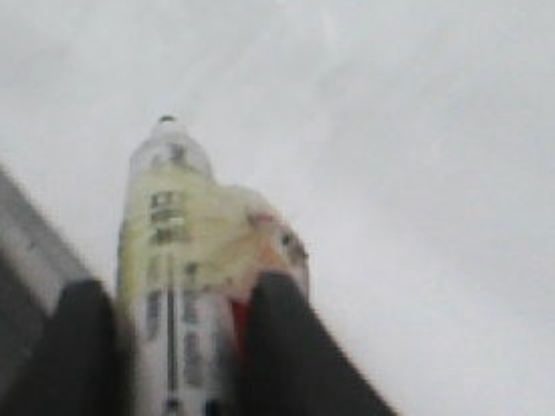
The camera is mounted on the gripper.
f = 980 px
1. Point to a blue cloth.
I don't see a blue cloth.
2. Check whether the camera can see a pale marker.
Yes.
